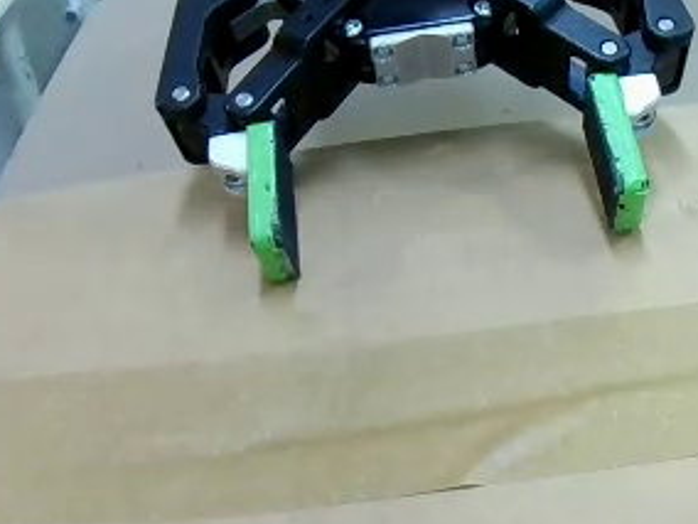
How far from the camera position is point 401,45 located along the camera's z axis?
0.796 feet

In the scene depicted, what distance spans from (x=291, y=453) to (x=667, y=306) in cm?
9.2

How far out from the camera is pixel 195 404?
0.198m

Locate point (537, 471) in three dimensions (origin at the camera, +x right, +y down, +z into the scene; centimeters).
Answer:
(3.7, 4.1, 16.8)

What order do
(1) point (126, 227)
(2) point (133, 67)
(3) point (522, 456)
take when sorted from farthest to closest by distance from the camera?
(2) point (133, 67)
(1) point (126, 227)
(3) point (522, 456)

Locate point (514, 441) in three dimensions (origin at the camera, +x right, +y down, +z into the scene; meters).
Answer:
(0.033, 0.036, 0.175)

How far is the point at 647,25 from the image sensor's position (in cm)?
21.9

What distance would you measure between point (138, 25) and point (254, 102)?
19.19 inches

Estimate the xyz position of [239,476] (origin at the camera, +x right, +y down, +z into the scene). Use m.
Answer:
(-0.023, 0.044, 0.180)

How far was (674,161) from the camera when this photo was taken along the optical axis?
243mm

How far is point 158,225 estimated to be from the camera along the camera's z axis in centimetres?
25.6

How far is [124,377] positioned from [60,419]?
0.018 metres

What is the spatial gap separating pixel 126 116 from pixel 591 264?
1.338ft

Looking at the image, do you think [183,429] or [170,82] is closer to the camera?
[183,429]

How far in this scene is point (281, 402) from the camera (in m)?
0.195

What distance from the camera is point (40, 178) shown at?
514mm

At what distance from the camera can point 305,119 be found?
25.8 centimetres

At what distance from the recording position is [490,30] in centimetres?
24.3

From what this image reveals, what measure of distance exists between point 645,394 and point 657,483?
23 millimetres

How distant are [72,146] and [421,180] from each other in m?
0.346

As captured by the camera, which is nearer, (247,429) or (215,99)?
(247,429)

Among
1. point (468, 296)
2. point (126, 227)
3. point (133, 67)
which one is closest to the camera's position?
point (468, 296)

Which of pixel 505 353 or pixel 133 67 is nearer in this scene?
pixel 505 353
